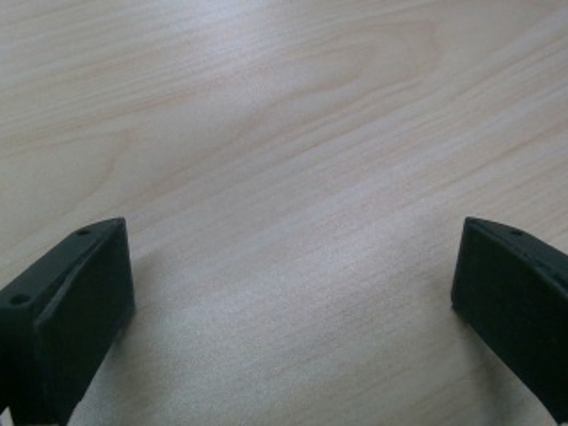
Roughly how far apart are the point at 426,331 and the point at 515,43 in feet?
0.419

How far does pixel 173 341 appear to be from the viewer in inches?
3.87

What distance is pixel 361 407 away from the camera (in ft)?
0.312

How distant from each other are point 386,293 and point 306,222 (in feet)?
0.099

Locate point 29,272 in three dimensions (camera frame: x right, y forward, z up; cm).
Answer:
(-4.5, 6.4, -1.1)

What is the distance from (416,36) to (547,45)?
0.172ft

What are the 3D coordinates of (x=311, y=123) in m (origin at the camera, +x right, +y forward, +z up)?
(0.009, 0.136, 0.031)

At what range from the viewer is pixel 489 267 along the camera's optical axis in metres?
0.082

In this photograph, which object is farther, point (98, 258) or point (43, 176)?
point (43, 176)

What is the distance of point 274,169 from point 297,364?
6.0 centimetres

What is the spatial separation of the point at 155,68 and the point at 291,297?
101mm

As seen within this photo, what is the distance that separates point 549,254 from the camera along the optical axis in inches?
2.91

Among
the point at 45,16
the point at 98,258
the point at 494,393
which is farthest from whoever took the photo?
the point at 45,16

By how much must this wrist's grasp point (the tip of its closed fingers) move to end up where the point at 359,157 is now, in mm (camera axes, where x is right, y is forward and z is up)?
(24, 17, 26)

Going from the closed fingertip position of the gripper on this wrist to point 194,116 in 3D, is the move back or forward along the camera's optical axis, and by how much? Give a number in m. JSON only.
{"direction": "forward", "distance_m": 0.020}

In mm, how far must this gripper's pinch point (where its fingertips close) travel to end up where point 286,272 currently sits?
10

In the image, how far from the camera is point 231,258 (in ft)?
0.362

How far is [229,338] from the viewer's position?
100 mm

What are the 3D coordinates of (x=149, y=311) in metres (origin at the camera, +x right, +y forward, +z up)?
(-0.036, 0.102, -0.027)

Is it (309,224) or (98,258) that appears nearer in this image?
(98,258)

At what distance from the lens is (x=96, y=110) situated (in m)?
0.133

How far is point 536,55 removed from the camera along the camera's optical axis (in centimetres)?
16.0

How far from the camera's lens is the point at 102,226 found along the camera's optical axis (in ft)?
0.270

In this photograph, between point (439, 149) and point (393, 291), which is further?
point (439, 149)

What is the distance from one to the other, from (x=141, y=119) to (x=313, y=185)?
6.5 centimetres

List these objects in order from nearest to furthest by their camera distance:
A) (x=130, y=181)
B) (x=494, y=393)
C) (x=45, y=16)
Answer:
(x=494, y=393) < (x=130, y=181) < (x=45, y=16)

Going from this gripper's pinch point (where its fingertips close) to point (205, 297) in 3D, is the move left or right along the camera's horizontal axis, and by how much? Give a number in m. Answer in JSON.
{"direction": "left", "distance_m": 0.022}
